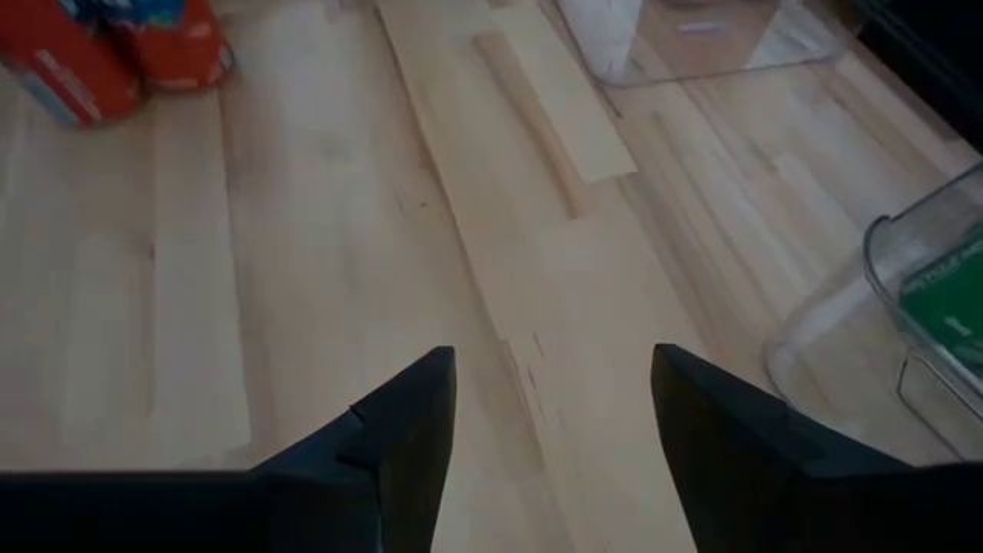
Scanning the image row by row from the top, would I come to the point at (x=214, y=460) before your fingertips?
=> no
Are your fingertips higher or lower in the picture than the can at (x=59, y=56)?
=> lower
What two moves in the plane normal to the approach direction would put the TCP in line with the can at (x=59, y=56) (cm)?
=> 28.6 cm to the left / 7.8 cm up
